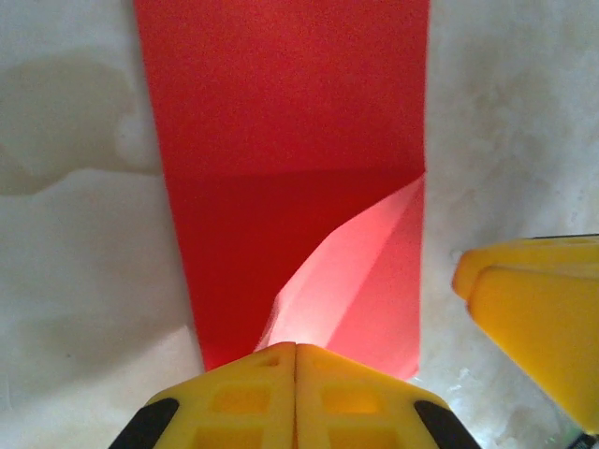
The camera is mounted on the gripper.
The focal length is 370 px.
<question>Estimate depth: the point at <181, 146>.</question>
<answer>9.2 centimetres</answer>
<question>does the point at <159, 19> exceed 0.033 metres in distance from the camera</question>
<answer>yes</answer>
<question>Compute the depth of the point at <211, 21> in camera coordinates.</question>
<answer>8.9 centimetres</answer>
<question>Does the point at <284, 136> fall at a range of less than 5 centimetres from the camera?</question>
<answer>no</answer>
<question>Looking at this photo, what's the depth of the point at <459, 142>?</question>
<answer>15.0 centimetres</answer>
